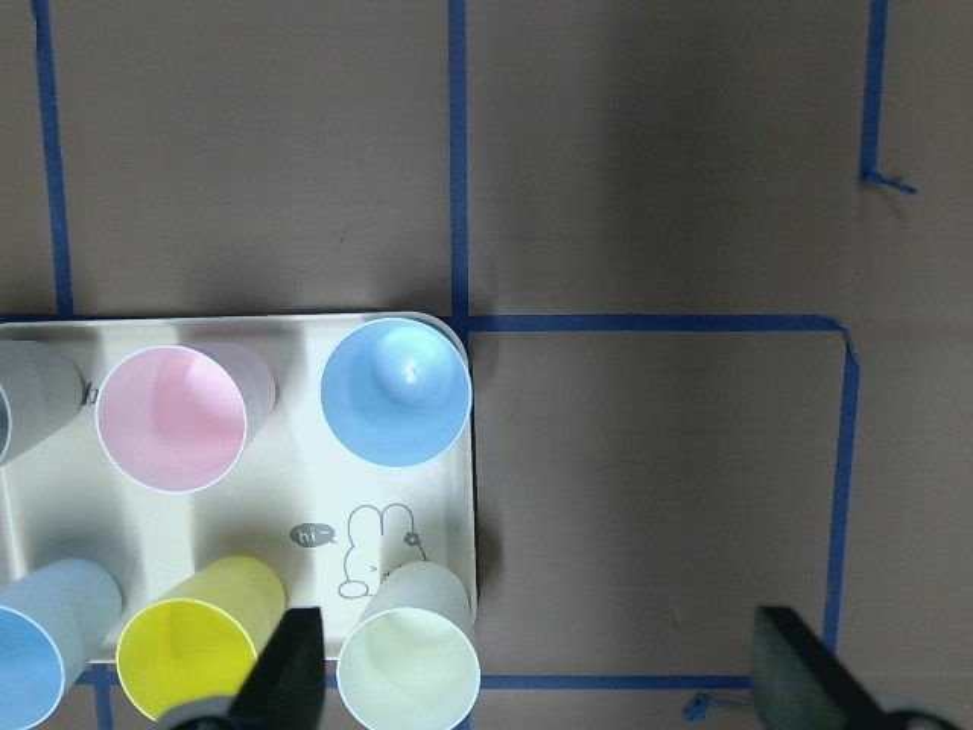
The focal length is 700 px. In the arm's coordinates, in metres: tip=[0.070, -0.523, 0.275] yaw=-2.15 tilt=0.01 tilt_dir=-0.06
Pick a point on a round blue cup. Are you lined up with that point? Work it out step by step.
Round blue cup: at (397, 388)
Going straight down, the gripper lands at: (515, 411)
Offset right in the image ~ -0.073 m
Offset up in the image ~ 0.016 m
Image right, in the arm's axes = (cos(yaw), sin(yaw)) = (cos(-2.15), sin(-2.15)) = (-0.547, -0.837)
Image up, in the arm's axes = (-sin(yaw), cos(yaw)) = (0.837, -0.547)
Move = offset right * image right + offset up * image up = -0.073 * (-0.547, -0.837) + 0.016 * (0.837, -0.547) = (0.053, 0.052) m
Goal = tip + move = (0.070, -0.523) + (0.053, 0.052) = (0.123, -0.471) m
Distance to move = sqrt(0.053**2 + 0.052**2) = 0.074 m
Lined up (within 0.02 m)? 0.074 >= 0.02, so no
